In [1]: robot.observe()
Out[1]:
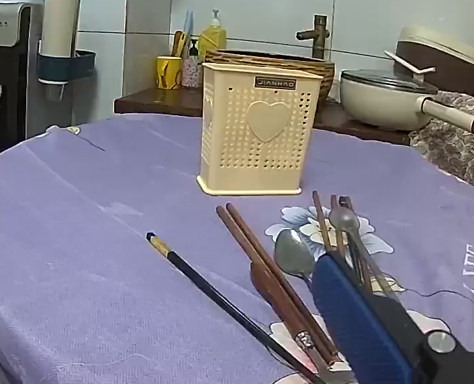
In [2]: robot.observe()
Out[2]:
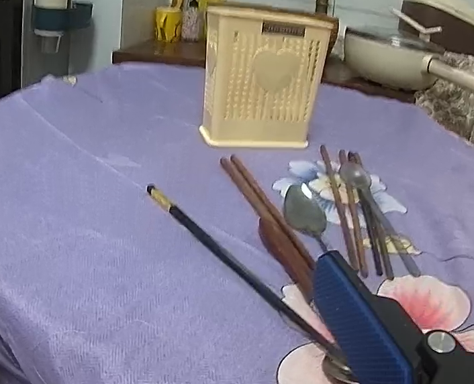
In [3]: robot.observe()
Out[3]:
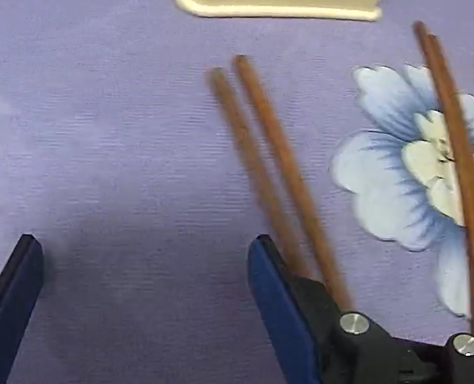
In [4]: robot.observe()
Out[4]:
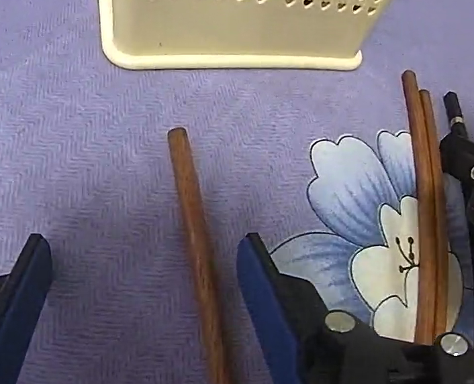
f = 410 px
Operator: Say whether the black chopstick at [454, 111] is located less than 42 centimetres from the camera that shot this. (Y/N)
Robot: Y.
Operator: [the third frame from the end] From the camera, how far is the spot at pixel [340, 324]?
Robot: Approximately 10.4 centimetres.
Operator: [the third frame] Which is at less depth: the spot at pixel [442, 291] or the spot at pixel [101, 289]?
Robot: The spot at pixel [101, 289].
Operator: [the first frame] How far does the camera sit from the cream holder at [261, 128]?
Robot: Approximately 48.8 centimetres.
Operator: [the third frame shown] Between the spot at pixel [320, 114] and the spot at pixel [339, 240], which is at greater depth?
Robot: The spot at pixel [320, 114].
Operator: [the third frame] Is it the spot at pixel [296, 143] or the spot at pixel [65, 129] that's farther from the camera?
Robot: The spot at pixel [296, 143].
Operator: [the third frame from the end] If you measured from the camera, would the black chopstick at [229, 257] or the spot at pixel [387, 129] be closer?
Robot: The black chopstick at [229, 257].
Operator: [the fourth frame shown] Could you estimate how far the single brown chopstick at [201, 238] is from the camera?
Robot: Approximately 13.4 centimetres.
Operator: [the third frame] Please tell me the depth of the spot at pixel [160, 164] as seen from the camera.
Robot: Approximately 14.5 centimetres.
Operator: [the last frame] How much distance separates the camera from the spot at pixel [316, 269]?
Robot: Approximately 14.2 centimetres.
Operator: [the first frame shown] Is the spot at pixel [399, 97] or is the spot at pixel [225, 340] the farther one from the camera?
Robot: The spot at pixel [399, 97].
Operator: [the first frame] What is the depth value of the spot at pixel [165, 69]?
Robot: Approximately 127.1 centimetres.
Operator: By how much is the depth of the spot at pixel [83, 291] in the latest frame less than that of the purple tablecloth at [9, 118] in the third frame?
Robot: 2.0 centimetres.
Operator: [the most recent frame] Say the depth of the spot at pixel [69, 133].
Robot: Approximately 14.0 centimetres.
